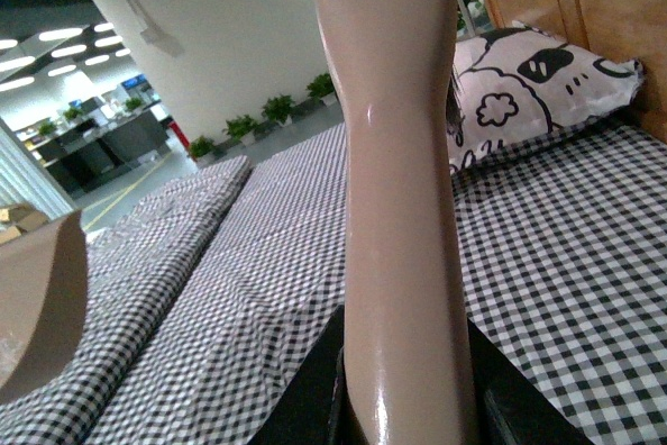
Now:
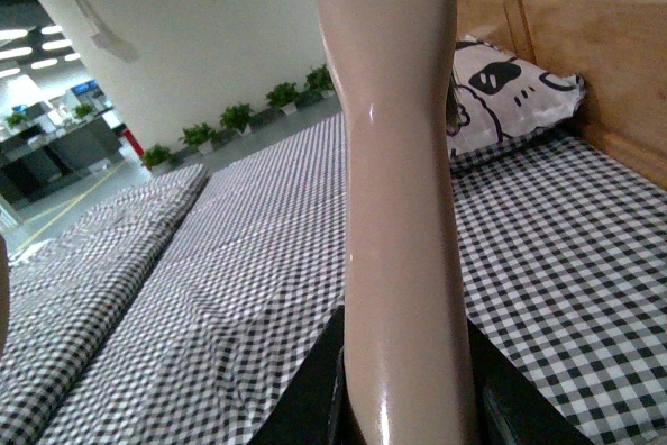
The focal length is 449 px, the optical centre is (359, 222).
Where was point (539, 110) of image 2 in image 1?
[593, 98]
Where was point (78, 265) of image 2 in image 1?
[131, 253]
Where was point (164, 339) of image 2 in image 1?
[213, 326]
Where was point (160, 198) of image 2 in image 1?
[206, 189]
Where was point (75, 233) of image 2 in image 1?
[128, 222]
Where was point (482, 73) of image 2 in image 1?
[531, 61]
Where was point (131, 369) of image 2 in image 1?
[183, 353]
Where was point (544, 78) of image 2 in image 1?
[598, 64]
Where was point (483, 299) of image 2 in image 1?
[532, 294]
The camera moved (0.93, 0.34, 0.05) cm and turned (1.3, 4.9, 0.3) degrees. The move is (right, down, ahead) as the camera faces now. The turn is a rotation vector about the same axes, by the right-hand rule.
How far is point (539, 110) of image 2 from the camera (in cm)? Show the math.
In image 1: (593, 98)
Lens distortion: small
Corrected for the turn = (593, 98) rotated by (-1.3, -4.9, -0.3) degrees = (544, 112)
Parallax in x = 544 - 539 = 5 px, too small to triangulate
Depth ≈ 75.1 cm
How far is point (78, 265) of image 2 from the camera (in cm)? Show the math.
In image 1: (131, 253)
Lens distortion: small
Corrected for the turn = (131, 253) rotated by (-1.3, -4.9, -0.3) degrees = (80, 266)
Parallax in x = 80 - 78 = 2 px, too small to triangulate
Depth ≈ 117.8 cm
